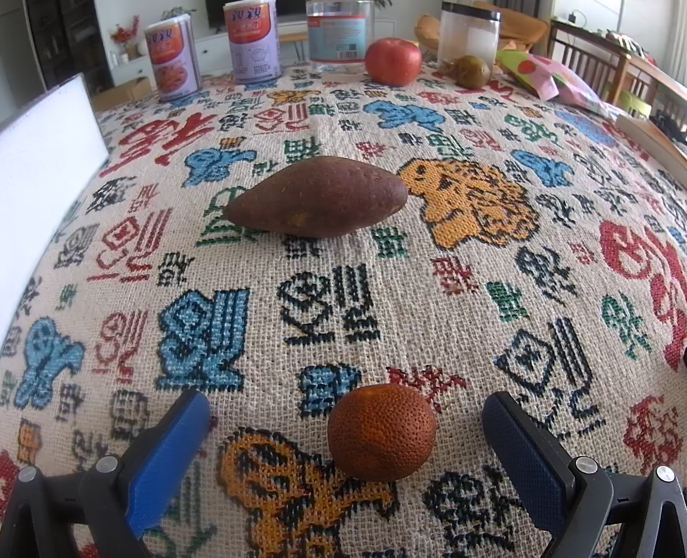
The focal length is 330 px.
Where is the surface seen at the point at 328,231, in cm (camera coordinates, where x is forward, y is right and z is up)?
(15.1, -0.7, 2.2)

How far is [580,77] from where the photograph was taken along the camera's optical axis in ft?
4.469

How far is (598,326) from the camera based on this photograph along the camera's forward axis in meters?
0.127

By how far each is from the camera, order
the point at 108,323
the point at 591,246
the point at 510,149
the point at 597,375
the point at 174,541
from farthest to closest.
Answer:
the point at 510,149 → the point at 591,246 → the point at 108,323 → the point at 597,375 → the point at 174,541

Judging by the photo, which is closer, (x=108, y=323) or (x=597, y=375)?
(x=597, y=375)

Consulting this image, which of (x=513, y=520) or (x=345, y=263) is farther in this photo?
(x=345, y=263)

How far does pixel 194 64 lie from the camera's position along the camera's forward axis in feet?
1.124

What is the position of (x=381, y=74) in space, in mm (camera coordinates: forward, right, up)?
(324, 43, 236)

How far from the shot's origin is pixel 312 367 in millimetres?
120

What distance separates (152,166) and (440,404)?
271 millimetres

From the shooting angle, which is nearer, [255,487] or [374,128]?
[255,487]

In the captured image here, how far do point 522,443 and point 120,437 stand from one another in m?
0.143

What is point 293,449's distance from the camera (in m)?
0.100

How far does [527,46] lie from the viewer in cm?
147.8

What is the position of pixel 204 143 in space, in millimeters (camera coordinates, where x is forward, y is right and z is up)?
(249, -119, 119)

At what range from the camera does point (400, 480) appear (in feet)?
0.297

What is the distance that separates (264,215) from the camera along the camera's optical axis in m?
0.149

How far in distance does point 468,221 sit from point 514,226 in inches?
1.19

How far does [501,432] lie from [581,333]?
0.078 meters

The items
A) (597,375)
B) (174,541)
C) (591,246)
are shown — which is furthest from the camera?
(591,246)

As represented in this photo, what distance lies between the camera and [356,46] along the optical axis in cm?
34.7

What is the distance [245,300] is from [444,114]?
26.0 cm

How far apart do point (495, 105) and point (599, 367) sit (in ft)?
1.060
